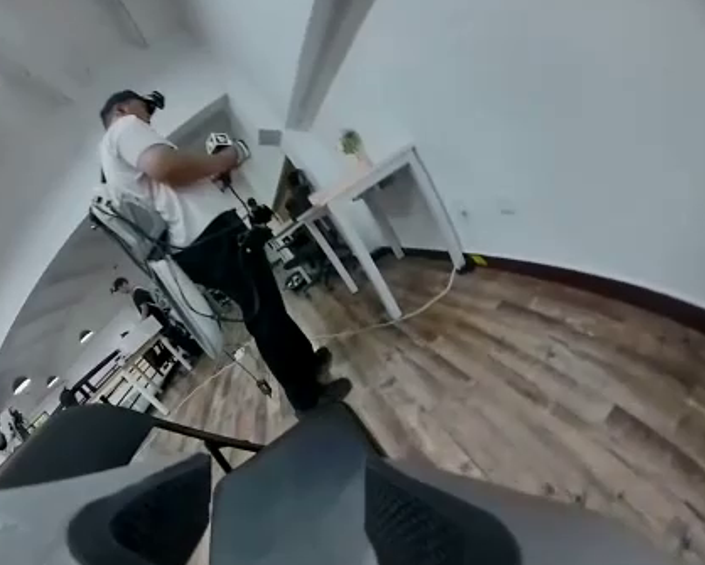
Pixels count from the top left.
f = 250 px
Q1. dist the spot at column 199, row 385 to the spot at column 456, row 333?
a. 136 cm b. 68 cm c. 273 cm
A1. c.

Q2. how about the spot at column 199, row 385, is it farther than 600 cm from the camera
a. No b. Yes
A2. a.

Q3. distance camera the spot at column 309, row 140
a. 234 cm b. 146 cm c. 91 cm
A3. a.

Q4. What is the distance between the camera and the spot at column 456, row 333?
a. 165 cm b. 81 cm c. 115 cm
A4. c.

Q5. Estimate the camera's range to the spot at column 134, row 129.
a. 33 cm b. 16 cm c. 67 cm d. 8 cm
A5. c.

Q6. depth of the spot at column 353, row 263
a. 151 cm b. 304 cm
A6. b.

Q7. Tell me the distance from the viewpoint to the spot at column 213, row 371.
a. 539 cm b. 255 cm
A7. b.

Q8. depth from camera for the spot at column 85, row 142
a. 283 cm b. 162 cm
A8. b.

